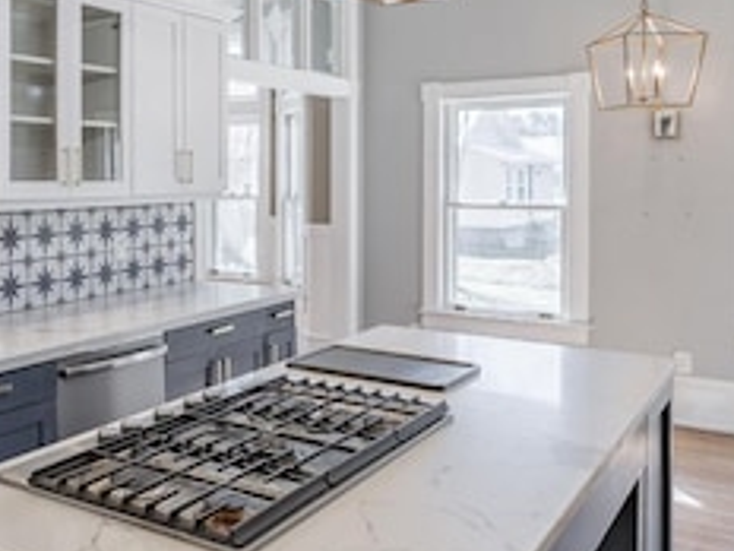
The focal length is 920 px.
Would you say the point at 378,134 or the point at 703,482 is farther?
the point at 378,134

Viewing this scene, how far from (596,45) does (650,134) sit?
1.90 ft

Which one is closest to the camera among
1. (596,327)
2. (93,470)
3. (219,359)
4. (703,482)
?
(93,470)

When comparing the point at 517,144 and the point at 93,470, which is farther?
the point at 517,144

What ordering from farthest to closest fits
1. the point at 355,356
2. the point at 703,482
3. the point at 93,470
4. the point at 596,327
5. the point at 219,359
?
the point at 596,327 > the point at 703,482 > the point at 219,359 > the point at 355,356 > the point at 93,470

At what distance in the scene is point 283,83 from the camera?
5257 millimetres

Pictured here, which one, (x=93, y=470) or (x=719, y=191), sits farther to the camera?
(x=719, y=191)

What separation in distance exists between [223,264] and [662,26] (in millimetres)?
2967

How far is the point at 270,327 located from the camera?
4.17m

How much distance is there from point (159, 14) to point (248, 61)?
4.21 feet

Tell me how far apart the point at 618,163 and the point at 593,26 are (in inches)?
30.9

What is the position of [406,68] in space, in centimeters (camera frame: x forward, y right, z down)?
(603, 22, -134)

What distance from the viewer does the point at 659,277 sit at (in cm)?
564

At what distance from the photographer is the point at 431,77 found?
5.98 m

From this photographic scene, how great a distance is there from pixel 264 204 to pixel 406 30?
4.76 ft

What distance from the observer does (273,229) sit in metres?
5.74

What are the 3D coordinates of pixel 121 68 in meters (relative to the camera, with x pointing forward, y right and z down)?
(3.46, -0.96, -0.81)

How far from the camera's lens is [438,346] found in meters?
2.85

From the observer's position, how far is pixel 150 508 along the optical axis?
139 centimetres

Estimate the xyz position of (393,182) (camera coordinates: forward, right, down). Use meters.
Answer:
(6.14, 0.13, -0.62)

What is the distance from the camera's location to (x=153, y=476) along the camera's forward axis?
4.99 feet

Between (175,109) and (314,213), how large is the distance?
2.49 metres

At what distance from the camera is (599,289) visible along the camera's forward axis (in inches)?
226
